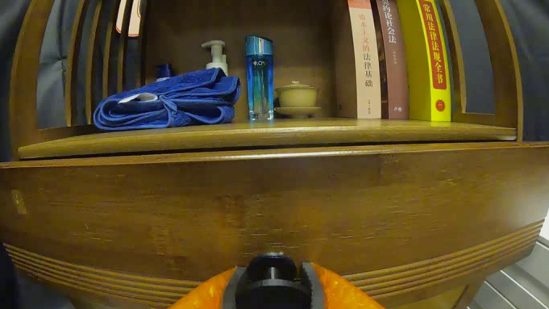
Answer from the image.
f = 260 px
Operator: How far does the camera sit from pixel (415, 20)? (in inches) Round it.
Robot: Approximately 13 inches.
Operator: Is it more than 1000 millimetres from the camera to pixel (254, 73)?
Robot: No.
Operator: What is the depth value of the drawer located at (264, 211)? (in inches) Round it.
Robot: Approximately 7 inches.
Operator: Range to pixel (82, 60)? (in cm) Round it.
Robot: Approximately 31 centimetres.
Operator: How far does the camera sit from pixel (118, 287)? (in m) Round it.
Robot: Approximately 0.17 metres.
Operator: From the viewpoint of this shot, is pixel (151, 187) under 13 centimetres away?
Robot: No.
